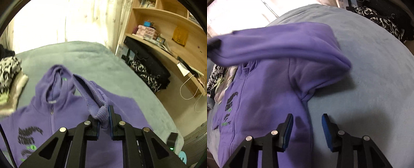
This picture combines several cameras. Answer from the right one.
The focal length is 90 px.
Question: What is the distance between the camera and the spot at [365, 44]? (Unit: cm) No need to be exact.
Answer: 17 centimetres

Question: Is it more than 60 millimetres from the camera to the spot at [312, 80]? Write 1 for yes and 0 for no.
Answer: 1

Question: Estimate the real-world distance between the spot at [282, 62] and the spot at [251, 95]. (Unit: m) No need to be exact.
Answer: 0.14 metres

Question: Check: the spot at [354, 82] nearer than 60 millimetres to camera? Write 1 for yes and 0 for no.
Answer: 0

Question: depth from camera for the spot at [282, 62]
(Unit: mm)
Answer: 235 millimetres

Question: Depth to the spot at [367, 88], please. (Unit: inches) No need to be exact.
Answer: 5 inches

